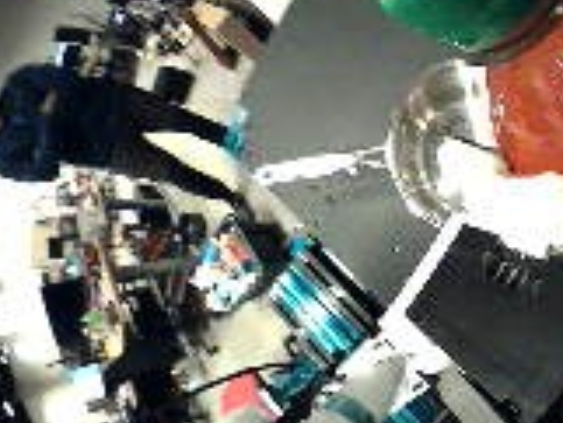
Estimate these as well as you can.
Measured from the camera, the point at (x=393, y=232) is 355 mm away.
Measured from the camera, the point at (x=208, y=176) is 1708 mm away.
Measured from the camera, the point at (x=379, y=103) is 377 mm away.
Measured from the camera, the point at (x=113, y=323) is 1534 mm away.
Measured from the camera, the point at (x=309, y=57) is 470 mm away.
